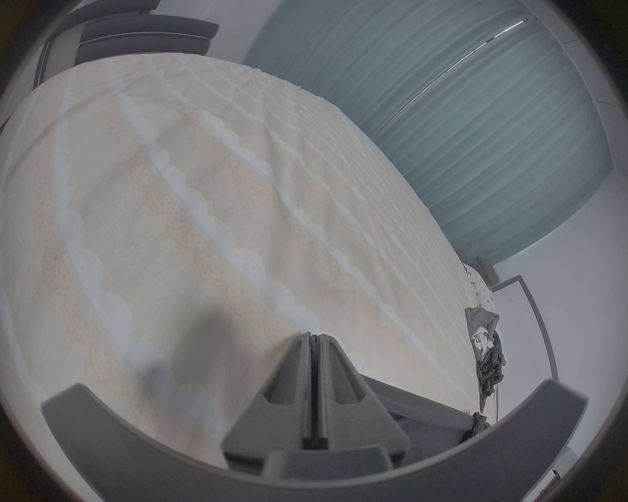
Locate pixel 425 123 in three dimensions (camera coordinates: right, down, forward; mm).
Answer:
(894, -1013, 987)

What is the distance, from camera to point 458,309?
1.392 feet

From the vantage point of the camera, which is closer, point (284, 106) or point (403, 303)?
point (403, 303)

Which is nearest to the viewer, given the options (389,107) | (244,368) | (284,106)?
(244,368)

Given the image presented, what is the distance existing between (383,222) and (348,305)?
0.688ft

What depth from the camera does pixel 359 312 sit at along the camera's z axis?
5.83 inches

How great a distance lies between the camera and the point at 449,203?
122.7 centimetres

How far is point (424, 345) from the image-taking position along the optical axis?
0.20m

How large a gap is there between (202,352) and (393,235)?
315 mm

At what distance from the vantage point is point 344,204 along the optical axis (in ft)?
0.75

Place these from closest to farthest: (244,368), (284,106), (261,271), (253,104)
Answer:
(244,368)
(261,271)
(253,104)
(284,106)

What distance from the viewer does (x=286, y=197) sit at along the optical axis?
0.16 metres

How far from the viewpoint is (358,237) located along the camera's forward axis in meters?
0.21

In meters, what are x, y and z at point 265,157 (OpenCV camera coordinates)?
(-0.051, -0.101, 0.166)

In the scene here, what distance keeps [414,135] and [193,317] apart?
5.407ft

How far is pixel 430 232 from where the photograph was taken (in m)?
0.62

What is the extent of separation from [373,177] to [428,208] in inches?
51.08

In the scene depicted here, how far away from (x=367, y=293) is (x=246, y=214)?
0.445ft

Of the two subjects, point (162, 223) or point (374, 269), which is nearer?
point (162, 223)

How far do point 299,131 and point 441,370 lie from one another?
47.9 cm

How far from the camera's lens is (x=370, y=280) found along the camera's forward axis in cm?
18.2

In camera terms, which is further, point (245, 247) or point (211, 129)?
point (211, 129)

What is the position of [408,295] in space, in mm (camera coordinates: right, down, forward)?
(142, 66, 228)
